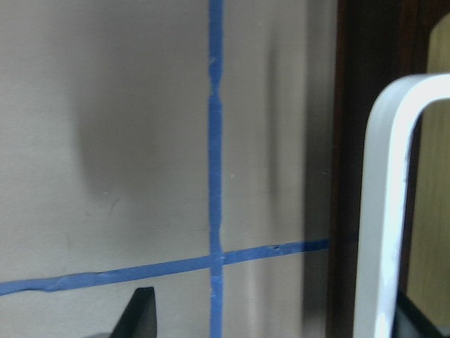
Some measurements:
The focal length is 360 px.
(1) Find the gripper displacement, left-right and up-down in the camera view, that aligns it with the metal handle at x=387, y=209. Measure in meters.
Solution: right by 0.051 metres, up by 0.040 metres
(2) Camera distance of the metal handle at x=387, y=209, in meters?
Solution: 0.148 metres
